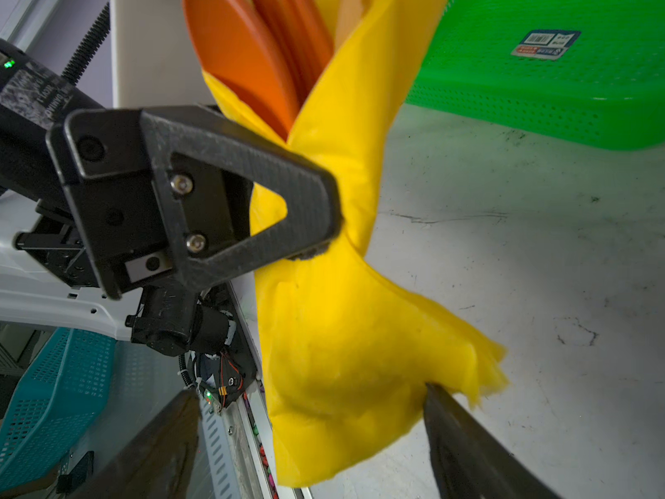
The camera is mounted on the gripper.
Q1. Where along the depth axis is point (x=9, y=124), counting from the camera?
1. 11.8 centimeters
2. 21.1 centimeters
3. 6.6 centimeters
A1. 1. 11.8 centimeters

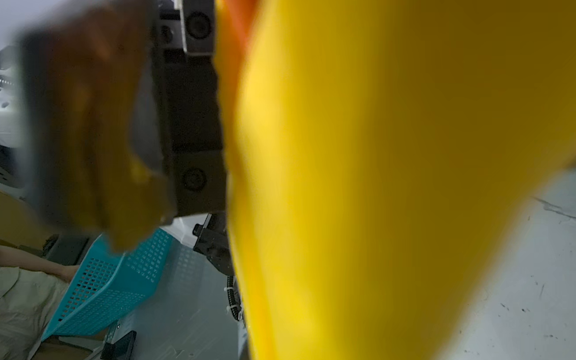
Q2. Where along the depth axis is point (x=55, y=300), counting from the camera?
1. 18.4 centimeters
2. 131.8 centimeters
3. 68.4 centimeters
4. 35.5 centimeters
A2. 2. 131.8 centimeters

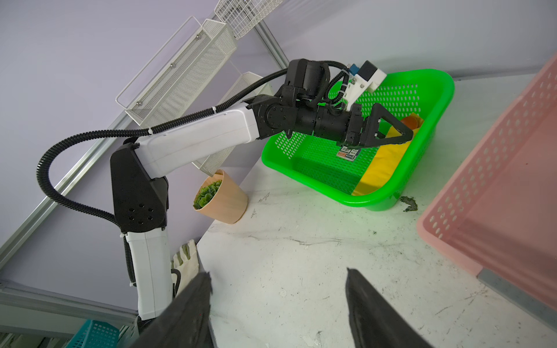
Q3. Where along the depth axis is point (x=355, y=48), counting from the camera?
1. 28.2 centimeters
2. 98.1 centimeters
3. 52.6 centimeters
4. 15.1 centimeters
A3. 3. 52.6 centimeters

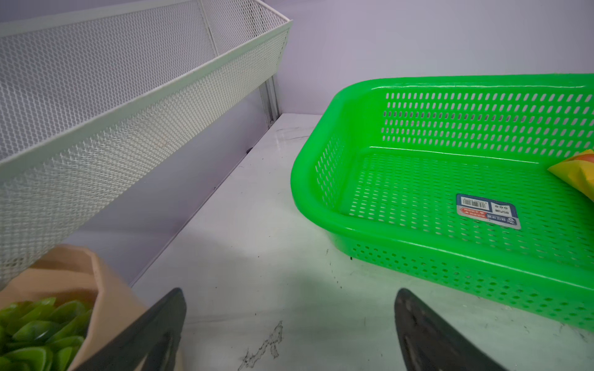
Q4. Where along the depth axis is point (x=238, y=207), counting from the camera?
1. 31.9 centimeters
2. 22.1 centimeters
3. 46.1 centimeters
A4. 1. 31.9 centimeters

